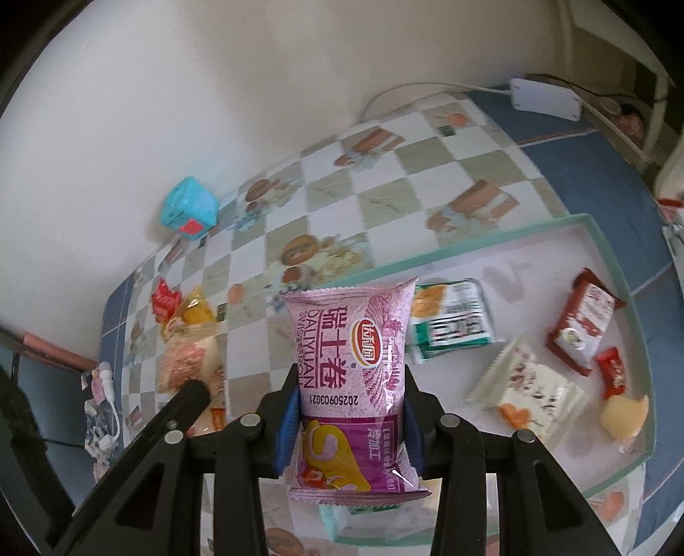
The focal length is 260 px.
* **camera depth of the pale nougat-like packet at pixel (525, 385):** 0.150 m
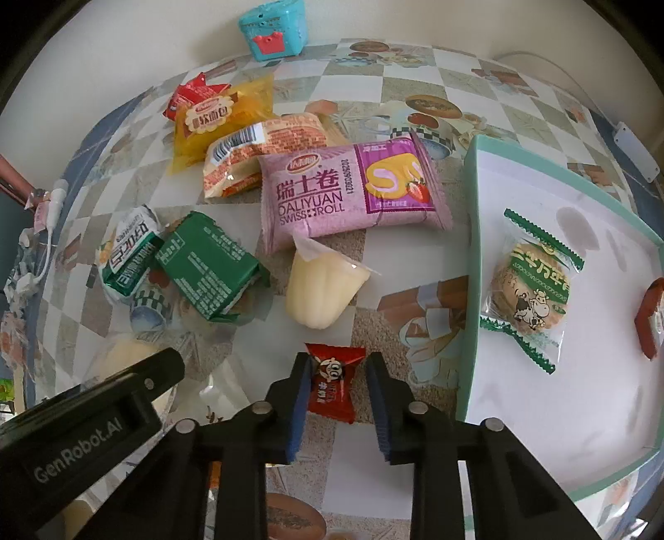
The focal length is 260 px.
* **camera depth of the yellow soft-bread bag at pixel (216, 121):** 0.148 m
